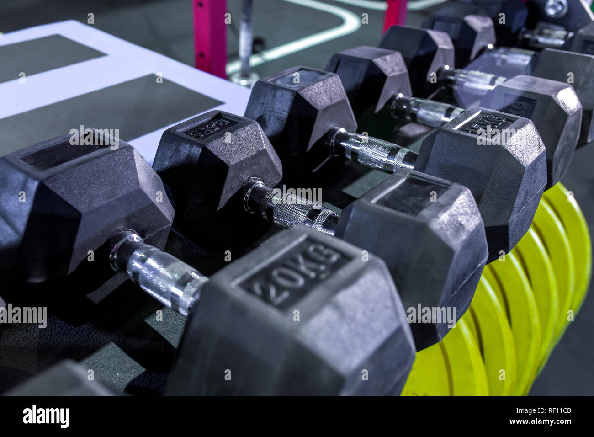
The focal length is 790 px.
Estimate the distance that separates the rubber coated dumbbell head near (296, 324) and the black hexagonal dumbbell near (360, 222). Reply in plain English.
The direct distance between the rubber coated dumbbell head near (296, 324) and the black hexagonal dumbbell near (360, 222) works out to 0.146m.

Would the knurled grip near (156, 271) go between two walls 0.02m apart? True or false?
False

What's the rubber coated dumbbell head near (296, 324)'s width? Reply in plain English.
Side to side, the width of the rubber coated dumbbell head near (296, 324) is about 0.146m.

